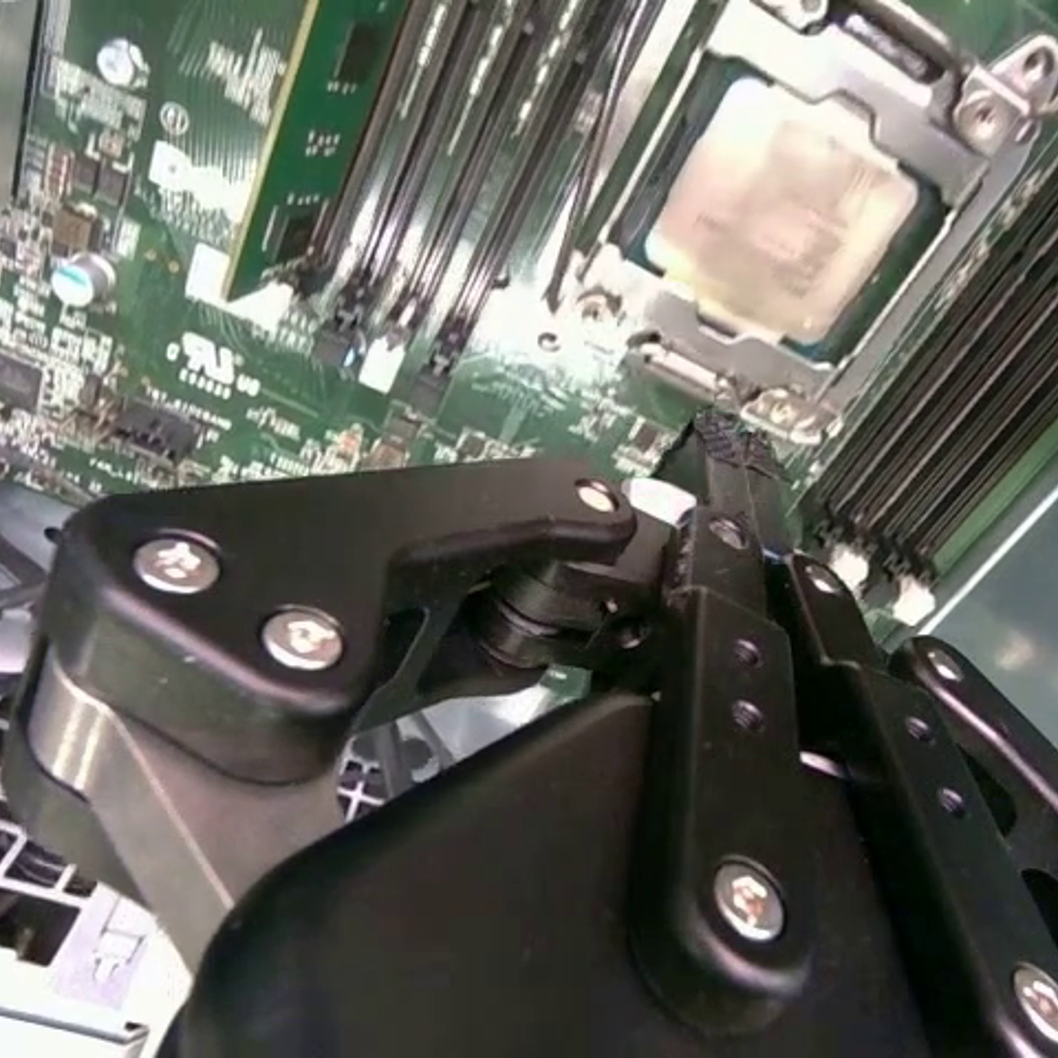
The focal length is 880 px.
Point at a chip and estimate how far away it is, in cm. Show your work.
Pixel: (785, 208)
Opposite edges: (717, 322), (845, 108)
Apparent size = sqrt((845 - 717)^2 + (322 - 108)^2) = 249 px
Real size: about 4.6 cm
Depth = focal length * real size / apparent size = 880 * 4.6 / 249 = 16.3 cm
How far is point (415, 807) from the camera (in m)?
0.066
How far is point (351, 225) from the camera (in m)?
0.173
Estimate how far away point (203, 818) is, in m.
0.064
